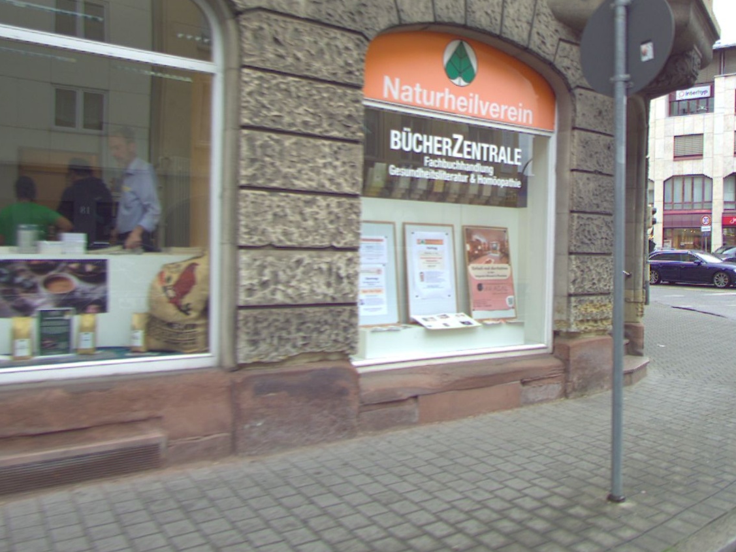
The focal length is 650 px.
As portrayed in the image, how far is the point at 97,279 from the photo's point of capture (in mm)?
4554

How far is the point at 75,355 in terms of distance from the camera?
443 cm

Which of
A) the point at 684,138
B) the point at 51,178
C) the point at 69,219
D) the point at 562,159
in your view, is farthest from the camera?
the point at 684,138

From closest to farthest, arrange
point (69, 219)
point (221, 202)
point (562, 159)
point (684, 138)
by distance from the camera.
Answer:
point (221, 202) < point (69, 219) < point (562, 159) < point (684, 138)

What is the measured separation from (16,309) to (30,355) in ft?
1.14

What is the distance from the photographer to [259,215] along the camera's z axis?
4.35m

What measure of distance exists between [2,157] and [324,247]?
5219 millimetres

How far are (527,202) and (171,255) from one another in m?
3.64

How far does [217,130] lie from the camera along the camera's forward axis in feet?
14.5

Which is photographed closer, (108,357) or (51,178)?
(108,357)

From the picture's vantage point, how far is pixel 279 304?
4488 mm

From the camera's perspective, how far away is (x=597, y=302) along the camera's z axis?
630 centimetres

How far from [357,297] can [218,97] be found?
1.67m

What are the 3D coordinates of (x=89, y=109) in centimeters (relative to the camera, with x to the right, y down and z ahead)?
(-349, -201, 828)

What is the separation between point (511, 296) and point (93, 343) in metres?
3.82

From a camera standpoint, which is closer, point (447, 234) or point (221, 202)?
point (221, 202)

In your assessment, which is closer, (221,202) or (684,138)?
(221,202)

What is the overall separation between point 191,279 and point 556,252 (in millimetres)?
3570

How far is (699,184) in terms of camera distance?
48.8 m

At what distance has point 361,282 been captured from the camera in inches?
219

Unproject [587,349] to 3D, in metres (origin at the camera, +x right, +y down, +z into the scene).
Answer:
(2.12, 0.68, 6.18)

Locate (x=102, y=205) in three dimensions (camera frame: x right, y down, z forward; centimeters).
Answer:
(-238, -61, 593)

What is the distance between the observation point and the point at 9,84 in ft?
25.6
